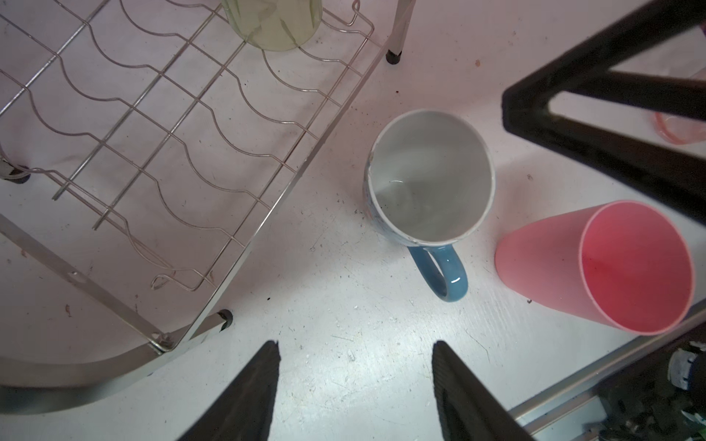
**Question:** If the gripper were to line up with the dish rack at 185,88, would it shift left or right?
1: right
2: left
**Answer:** 2

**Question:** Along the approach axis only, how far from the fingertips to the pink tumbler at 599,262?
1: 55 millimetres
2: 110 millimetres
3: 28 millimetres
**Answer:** 2

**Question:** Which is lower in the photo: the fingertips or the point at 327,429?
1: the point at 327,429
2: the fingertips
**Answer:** 1

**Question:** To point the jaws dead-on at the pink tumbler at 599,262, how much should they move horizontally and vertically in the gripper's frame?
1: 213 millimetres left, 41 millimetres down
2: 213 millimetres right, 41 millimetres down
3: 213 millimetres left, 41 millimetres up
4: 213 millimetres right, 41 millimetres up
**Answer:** 2

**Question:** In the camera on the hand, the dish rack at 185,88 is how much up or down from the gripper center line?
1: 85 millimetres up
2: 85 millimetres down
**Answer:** 1

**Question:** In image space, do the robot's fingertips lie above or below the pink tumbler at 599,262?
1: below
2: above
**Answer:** 1

